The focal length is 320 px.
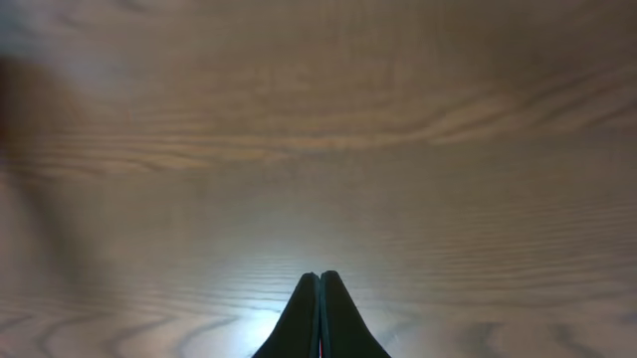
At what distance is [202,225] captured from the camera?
0.39 m

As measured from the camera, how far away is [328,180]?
14.14 inches

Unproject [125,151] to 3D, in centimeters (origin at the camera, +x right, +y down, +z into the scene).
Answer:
(-25.1, -3.4, 42.4)

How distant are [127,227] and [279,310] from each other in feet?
0.74

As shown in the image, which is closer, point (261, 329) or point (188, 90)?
point (261, 329)

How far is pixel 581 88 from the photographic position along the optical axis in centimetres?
31.0

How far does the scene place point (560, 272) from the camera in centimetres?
30.0

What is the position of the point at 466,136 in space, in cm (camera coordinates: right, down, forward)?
(15.5, -4.2, 33.0)

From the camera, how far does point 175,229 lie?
0.40m

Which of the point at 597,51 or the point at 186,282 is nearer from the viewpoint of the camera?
the point at 597,51

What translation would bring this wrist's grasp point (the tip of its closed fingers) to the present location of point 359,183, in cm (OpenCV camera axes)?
(4.8, -2.8, 25.6)

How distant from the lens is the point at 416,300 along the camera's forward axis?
327 millimetres

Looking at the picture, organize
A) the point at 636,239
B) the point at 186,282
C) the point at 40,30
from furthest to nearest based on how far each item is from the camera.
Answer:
1. the point at 40,30
2. the point at 186,282
3. the point at 636,239

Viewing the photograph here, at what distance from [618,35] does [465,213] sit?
0.22 metres

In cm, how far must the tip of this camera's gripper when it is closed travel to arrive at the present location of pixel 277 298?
28.7

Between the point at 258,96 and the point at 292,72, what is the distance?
5.0 cm

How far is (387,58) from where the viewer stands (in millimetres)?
356

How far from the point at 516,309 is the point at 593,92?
0.726 ft

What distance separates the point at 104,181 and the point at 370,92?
1.197 ft

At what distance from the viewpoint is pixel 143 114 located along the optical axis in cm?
42.3

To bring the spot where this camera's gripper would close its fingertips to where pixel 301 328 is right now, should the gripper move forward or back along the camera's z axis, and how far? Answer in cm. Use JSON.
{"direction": "back", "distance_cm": 3.3}

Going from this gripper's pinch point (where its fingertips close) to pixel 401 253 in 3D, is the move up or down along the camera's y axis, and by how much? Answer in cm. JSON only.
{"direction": "down", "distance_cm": 4.4}

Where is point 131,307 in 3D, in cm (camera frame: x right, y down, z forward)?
(-23.1, 16.4, 40.2)

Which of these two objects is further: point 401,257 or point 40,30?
point 40,30

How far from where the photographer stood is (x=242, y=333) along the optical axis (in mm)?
366

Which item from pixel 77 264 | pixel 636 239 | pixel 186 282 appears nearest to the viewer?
pixel 636 239

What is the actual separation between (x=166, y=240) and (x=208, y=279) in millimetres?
75
